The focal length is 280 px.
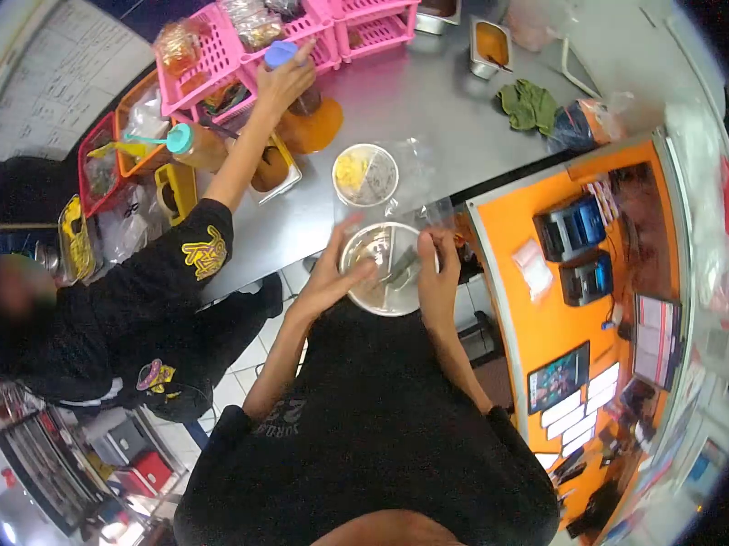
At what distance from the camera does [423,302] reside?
0.344 meters

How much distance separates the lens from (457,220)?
0.708 m

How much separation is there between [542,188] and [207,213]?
0.727m

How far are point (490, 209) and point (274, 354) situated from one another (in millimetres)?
542

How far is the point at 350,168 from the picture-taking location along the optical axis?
1.735 ft

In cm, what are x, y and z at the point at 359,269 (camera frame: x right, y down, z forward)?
(-0.6, -0.5, 35.7)

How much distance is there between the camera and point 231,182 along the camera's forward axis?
1.212 ft

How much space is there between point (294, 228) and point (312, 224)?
0.040 metres

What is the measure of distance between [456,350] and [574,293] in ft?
1.592

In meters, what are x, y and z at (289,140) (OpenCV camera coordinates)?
(-0.171, -0.311, 0.590)

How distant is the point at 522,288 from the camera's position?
0.602 meters

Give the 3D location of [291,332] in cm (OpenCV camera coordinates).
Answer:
(-9.8, 8.1, 36.6)

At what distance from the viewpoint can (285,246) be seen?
622 mm

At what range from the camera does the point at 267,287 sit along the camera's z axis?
1475mm

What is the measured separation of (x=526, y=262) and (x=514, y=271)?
0.135 feet

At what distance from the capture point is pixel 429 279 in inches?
13.30

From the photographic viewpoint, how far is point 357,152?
1.713 feet

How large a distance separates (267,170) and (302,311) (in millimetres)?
372
